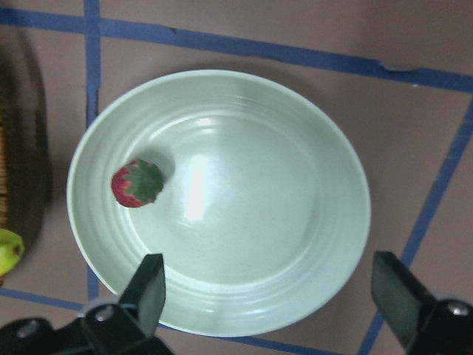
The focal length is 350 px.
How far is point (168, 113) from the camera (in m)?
0.215
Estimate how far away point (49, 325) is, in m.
0.096
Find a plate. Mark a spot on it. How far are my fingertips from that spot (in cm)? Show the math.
Where the fingertips would meet: pixel (267, 260), depth: about 15.9 cm
Plate: pixel (244, 222), depth: about 24.9 cm
Ahead = object depth - fingertip depth = 24.9 - 15.9 = 9.0 cm
Right of the fingertips: about -1.0 cm
Down from the fingertips: about -0.5 cm
Straight-line distance = sqrt(ahead^2 + right^2 + down^2) = sqrt(9.0^2 + (-1.0)^2 + (-0.5)^2) = 9.1 cm
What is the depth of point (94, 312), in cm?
9.8
